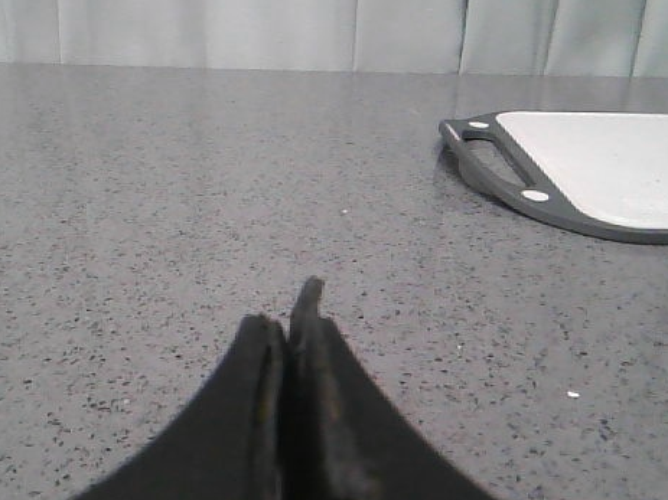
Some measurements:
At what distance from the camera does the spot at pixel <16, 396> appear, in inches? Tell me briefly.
Maybe 9.7 inches.
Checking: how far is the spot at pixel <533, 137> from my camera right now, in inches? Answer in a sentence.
It's 21.1 inches away.
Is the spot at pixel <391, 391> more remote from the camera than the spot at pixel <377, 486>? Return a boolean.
True
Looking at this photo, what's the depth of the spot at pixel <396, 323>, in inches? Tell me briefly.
Roughly 11.9 inches from the viewpoint.
